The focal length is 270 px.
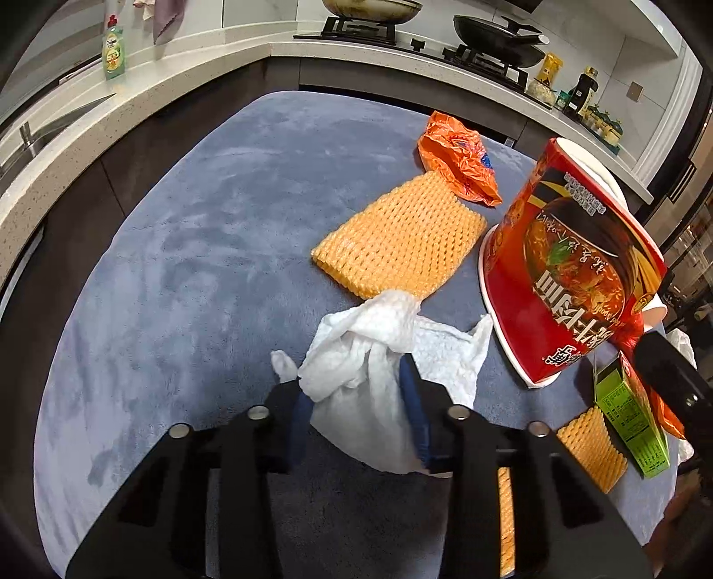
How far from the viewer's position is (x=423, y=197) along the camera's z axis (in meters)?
0.19

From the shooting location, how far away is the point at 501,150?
1.111 ft

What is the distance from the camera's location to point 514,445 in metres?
0.06

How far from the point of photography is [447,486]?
0.10 meters

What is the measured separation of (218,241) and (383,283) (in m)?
0.11

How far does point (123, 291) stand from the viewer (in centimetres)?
12.8

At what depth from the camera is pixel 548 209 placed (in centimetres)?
11.2

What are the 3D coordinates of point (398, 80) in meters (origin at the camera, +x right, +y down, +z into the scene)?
(0.096, -0.492, 0.507)

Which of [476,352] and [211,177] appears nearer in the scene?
[476,352]

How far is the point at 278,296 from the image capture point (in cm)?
14.6

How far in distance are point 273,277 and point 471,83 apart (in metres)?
0.65

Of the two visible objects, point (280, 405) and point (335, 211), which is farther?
point (335, 211)

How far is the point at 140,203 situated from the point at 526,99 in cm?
81.8

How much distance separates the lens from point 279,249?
164 millimetres

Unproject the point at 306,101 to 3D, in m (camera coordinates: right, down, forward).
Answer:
(-0.071, -0.260, 0.312)

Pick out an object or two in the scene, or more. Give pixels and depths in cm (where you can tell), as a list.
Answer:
- crumpled white paper towel (379,356): 10.6 cm
- yellow foam net (401,235)
- blue-covered desk (187,276): 14.3 cm

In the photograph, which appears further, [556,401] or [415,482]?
[556,401]

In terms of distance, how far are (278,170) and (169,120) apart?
0.882 feet
